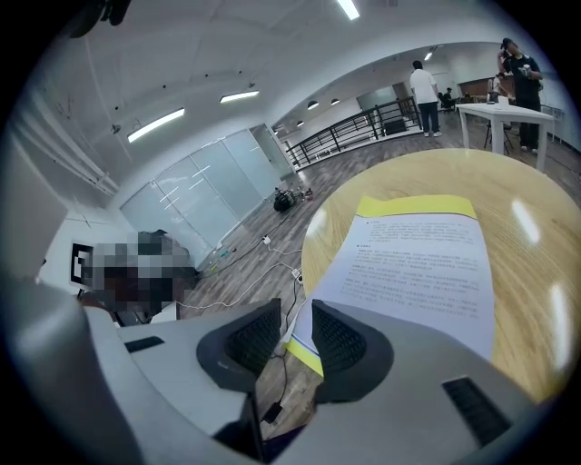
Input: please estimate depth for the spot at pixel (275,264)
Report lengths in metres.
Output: roughly 1.520 m
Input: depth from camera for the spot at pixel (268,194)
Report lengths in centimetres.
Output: roughly 457.2 cm
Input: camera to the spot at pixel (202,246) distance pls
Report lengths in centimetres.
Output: roughly 321.2 cm
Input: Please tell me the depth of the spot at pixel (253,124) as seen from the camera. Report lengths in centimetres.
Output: roughly 397.8 cm
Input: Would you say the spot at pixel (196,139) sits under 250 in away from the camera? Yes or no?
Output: yes
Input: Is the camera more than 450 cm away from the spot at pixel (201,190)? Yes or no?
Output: no
